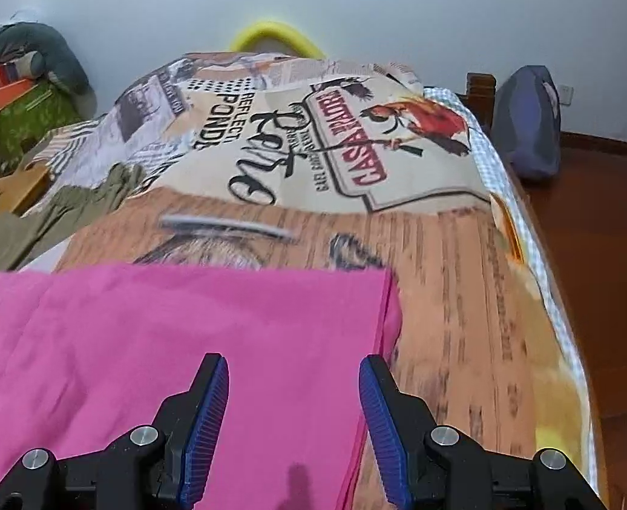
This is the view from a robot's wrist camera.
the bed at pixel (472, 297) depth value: 27 cm
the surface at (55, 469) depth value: 6 cm
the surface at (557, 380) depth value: 23 cm
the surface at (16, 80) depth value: 115 cm
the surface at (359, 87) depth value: 54 cm
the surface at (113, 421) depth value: 18 cm
